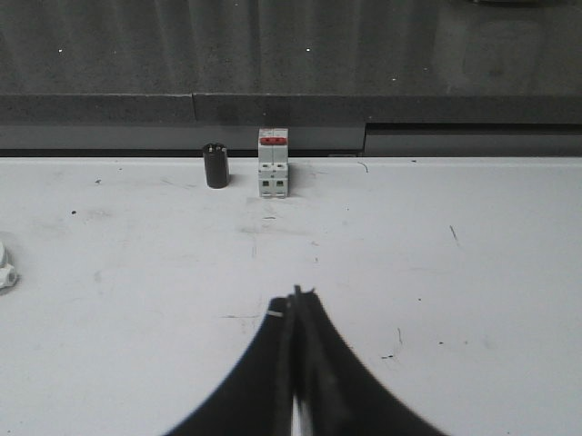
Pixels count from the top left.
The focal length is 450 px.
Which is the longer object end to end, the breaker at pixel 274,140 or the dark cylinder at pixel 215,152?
the breaker
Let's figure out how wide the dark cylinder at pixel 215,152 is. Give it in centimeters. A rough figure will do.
around 3 cm
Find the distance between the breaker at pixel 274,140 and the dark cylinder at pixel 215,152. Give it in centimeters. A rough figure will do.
around 8 cm
